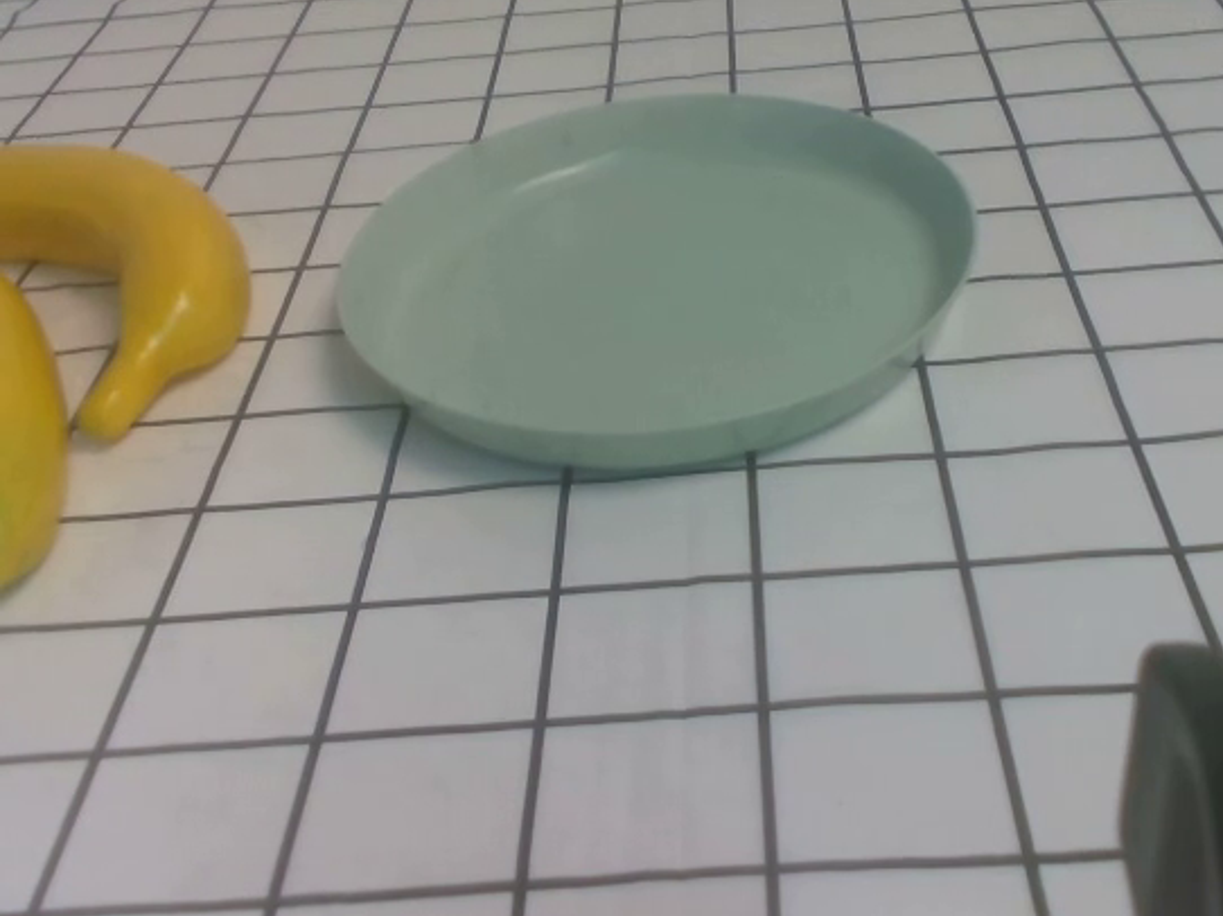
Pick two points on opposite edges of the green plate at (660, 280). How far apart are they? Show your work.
True size ≈ 18.4 cm
Edge pixels: (344, 322), (973, 243)
Size in pixels = √((973 - 344)² + (322 - 243)²) = 634 px
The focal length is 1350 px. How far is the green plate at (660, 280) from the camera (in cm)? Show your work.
Depth = focal length · true size / size in pixels = 1350 · 18.4 / 634 = 39.2 cm
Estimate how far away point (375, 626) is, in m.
0.313
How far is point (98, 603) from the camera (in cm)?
32.6
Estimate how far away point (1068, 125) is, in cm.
49.3
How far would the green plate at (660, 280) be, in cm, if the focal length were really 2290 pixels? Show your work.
Depth = focal length · true size / size in pixels = 2290 · 18.4 / 634 = 66.5 cm
